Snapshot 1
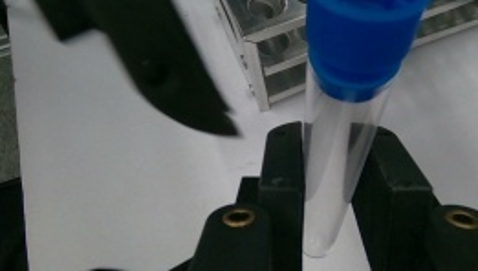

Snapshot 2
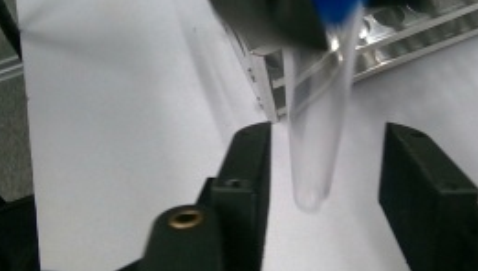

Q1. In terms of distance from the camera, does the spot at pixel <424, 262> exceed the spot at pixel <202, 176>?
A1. No.

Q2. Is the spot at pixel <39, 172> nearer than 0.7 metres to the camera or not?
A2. Yes.

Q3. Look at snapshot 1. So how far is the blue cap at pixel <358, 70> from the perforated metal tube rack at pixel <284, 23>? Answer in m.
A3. 0.153 metres.

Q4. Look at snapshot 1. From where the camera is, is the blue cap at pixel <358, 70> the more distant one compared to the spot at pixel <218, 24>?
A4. No.

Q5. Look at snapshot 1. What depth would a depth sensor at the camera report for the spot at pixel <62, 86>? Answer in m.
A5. 0.289 metres.

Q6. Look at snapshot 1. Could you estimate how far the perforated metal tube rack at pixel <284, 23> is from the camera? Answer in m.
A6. 0.190 metres.

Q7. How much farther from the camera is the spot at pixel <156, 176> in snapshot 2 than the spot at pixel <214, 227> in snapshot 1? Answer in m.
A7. 0.186 metres.

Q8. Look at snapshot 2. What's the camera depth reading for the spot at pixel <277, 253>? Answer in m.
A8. 0.216 metres.

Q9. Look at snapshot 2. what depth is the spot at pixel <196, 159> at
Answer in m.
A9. 0.253 metres.

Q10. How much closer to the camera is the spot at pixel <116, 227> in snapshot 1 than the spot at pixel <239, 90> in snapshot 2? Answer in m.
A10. 0.036 metres.

